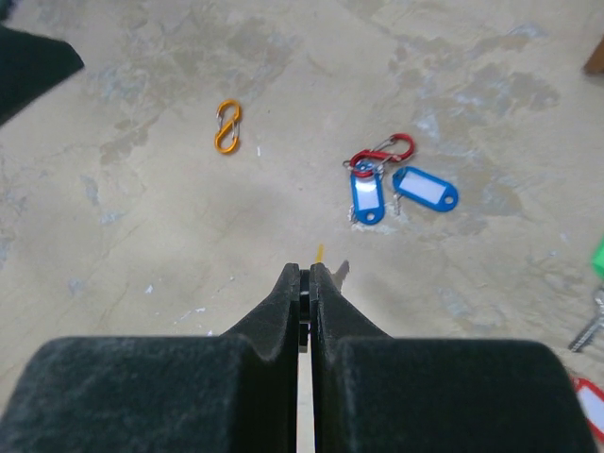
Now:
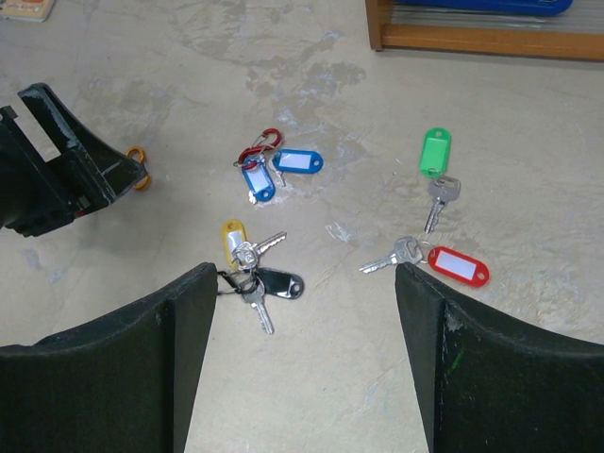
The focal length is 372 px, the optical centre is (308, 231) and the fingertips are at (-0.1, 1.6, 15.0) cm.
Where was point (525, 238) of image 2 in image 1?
out of view
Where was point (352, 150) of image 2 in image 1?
[503, 200]
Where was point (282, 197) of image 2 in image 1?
[390, 228]
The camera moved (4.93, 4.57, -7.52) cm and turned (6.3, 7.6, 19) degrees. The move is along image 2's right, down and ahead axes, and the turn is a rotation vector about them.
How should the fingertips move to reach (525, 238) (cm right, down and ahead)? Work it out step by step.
Same point in image 1: out of view, so can't triangulate
Depth ~ 29.4 cm
Right of the camera ~ 17.4 cm
Down from the camera ~ 0.5 cm
From the fingertips = (right, down, depth) - fingertips = (17.4, 0.5, 29.4) - (-0.1, 1.6, 15.0) = (17.5, -1.1, 14.4) cm
Between the fingers? no
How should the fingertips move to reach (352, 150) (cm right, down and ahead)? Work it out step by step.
Same point in image 1: (503, 200)
Lens distortion: small
Without the rotation = (503, 200) rotated by (-6.3, -7.6, -19) degrees = (430, 191)
Parallax in x = 430 - 352 = 78 px
Pixels from centre = 430 - 308 = 122 px
Depth = (focal length * move right - pixels from centre * move ahead) / parallax = (372 * 4.93 - 122 * (-7.52)) / 78 = (1833.96 - (-917.44)) / 78 = 2751.4 / 78 = 35.3 cm
Right of the camera = (x - centre x) * depth / focal length = (352 - 308) * 35.3 / 372 = 4.2 cm
Down from the camera = (y - centre y) * depth / focal length = (150 - 231) * 35.3 / 372 = -7.7 cm
From the fingertips = (right, down, depth) - fingertips = (4.2, -7.7, 35.3) - (-0.1, 1.6, 15.0) = (4.3, -9.3, 20.3) cm
Between the fingers? no
